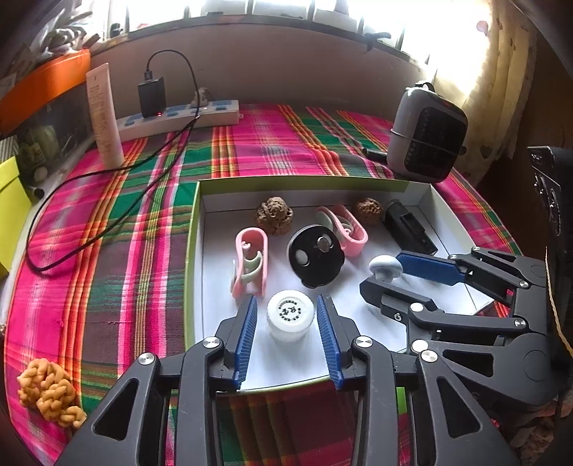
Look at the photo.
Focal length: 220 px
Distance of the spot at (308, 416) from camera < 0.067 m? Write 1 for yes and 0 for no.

0

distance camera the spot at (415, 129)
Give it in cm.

around 21.2 cm

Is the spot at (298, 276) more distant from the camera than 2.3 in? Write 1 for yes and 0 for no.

1

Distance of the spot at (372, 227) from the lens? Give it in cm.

around 19.5 cm

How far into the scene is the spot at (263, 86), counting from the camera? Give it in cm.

around 40.8 cm

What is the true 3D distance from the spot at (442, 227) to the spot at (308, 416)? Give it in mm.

around 218 mm

